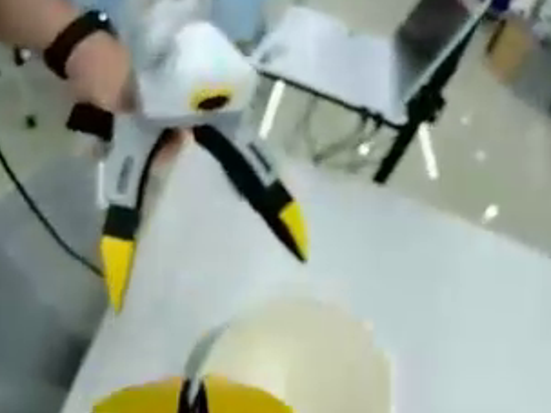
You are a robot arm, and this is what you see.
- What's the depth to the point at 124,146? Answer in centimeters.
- About 24 centimeters.
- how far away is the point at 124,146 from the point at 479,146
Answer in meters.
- About 3.21 meters.
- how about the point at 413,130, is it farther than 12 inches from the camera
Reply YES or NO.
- YES.
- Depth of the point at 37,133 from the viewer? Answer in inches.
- About 62 inches.
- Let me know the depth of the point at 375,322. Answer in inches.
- About 20 inches.
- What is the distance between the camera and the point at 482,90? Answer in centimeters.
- About 376 centimeters.
